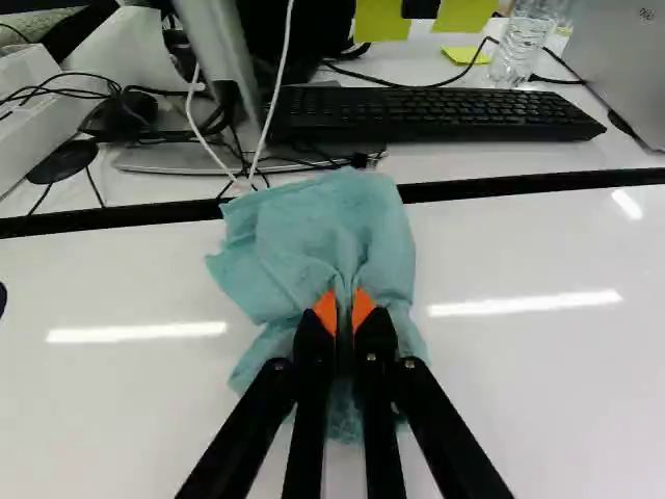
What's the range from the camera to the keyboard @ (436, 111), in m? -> 0.317
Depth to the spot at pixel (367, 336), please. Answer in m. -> 0.131
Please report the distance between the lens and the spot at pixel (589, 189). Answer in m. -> 0.291
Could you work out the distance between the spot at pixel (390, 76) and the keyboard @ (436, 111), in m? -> 0.185
